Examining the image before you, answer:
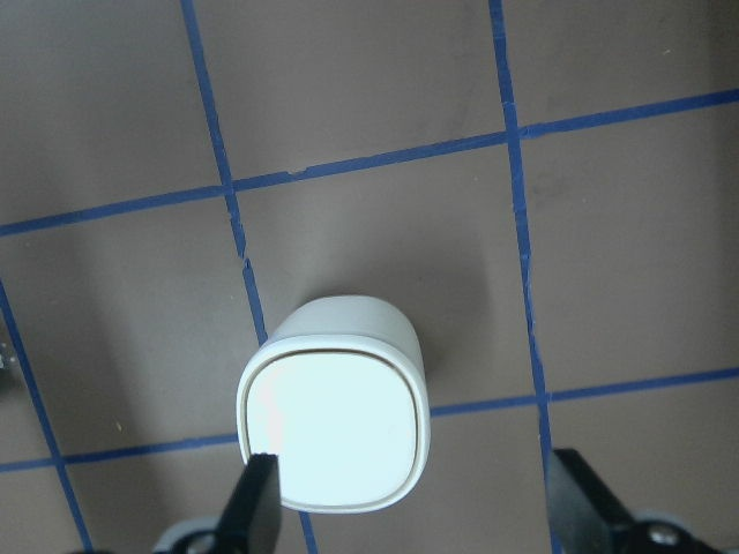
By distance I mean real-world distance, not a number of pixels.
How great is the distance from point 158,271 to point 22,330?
0.499 feet

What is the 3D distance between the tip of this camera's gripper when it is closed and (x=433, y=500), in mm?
400

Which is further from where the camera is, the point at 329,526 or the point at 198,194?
the point at 329,526

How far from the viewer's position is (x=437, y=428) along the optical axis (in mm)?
504

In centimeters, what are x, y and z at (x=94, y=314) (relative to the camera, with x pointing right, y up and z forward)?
(-26.3, -3.8, 49.7)

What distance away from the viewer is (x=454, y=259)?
1.520 feet

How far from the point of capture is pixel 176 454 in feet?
1.735

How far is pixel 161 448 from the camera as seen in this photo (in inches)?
20.79

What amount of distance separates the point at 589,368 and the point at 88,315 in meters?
0.463

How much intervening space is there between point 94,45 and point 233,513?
1.459 ft

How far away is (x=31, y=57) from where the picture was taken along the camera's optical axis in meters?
0.440

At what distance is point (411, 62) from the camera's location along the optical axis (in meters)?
0.426

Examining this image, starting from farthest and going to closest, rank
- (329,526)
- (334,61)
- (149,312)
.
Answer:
(329,526), (149,312), (334,61)

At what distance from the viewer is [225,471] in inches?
20.85

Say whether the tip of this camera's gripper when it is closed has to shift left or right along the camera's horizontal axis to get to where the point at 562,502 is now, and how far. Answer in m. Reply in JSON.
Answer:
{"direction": "right", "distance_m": 0.037}

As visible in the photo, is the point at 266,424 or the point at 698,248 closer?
the point at 266,424

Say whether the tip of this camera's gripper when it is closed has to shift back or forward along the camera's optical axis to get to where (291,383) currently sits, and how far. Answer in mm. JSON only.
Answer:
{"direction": "forward", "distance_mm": 196}

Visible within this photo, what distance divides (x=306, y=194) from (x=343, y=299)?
95mm

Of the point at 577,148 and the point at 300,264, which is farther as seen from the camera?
the point at 300,264

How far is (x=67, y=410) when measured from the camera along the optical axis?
524 mm

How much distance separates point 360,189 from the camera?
1.487 ft

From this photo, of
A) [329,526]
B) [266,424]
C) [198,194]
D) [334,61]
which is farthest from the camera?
[329,526]

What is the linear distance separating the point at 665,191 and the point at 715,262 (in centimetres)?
7.7

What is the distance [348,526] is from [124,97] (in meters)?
0.451

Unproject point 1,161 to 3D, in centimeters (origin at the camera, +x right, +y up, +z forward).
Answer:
(-32.8, 9.8, 46.4)

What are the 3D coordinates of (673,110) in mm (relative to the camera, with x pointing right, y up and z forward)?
(236, 130, 422)

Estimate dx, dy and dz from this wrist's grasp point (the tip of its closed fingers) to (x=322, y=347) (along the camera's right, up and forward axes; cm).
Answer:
(-4.6, 1.1, 19.0)
